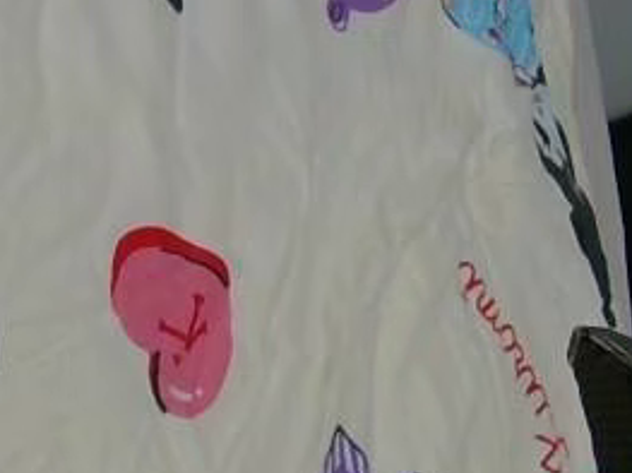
**Of the surface at (301, 210) and the surface at (104, 34), which lies nearer to the camera?**
Between the surface at (104, 34) and the surface at (301, 210), the nearer to the camera turns out to be the surface at (104, 34).

**How long would a straight line from the surface at (104, 34) to the surface at (301, 210) be?**
Between the surface at (104, 34) and the surface at (301, 210), the distance is 138 millimeters.

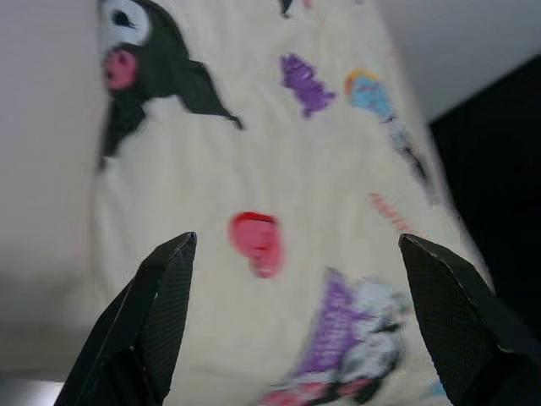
**Of the surface at (90, 166) and the surface at (377, 131), which lies nearer to the camera?**
Between the surface at (377, 131) and the surface at (90, 166), the nearer to the camera turns out to be the surface at (90, 166).

**How long would a straight line from the surface at (172, 80) to the surface at (158, 63) be?**
Between the surface at (172, 80) and the surface at (158, 63), the distance is 21 millimeters.

